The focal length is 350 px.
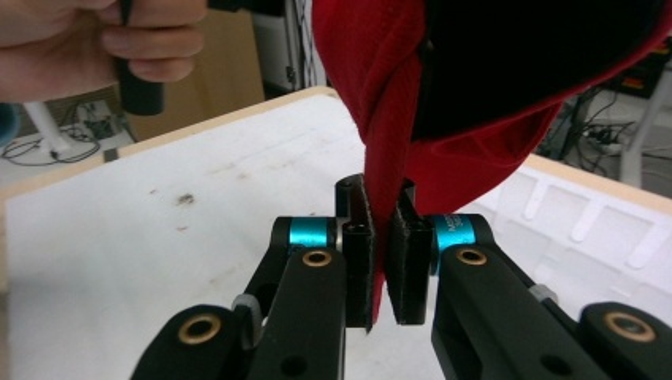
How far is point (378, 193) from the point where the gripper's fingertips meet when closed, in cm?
2.2

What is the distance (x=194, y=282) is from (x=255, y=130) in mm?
313

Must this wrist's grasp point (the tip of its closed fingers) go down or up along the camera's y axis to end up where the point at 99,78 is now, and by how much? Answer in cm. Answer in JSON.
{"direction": "up", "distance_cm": 7.0}

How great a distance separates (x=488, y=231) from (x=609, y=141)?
7.192ft

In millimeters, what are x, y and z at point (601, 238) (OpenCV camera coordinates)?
(242, 45, 311)

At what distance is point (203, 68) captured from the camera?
72.00 inches

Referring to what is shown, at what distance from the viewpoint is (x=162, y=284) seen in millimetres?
299

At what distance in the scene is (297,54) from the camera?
6.936 feet

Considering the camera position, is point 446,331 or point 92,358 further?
point 92,358

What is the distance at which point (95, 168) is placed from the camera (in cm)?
48.6

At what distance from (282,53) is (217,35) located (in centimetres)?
48.8

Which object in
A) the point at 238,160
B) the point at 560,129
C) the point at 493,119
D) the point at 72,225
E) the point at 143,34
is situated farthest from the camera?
the point at 560,129

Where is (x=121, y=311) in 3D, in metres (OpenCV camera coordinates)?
(-0.175, 0.100, 0.279)

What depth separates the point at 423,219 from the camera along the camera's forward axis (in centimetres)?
8.4

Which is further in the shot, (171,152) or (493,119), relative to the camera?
(171,152)

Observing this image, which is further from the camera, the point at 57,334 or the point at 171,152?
the point at 171,152

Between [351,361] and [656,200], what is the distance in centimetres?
39.0

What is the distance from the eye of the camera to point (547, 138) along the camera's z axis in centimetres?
162.5

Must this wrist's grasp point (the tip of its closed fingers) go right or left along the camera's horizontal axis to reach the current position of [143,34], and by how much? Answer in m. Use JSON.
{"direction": "left", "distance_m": 0.109}

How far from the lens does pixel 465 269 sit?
0.066 metres

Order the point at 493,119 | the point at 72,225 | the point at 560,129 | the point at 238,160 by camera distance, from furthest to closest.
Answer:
1. the point at 560,129
2. the point at 238,160
3. the point at 72,225
4. the point at 493,119

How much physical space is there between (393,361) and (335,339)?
20.7 cm

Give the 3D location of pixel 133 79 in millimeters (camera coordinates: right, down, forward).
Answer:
(-116, -63, 197)

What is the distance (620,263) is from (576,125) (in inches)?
62.33

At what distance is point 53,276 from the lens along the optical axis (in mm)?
317

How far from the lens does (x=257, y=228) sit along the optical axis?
1.162ft

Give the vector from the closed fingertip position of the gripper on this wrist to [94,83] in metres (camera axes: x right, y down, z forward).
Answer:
(-0.146, -0.067, 0.082)
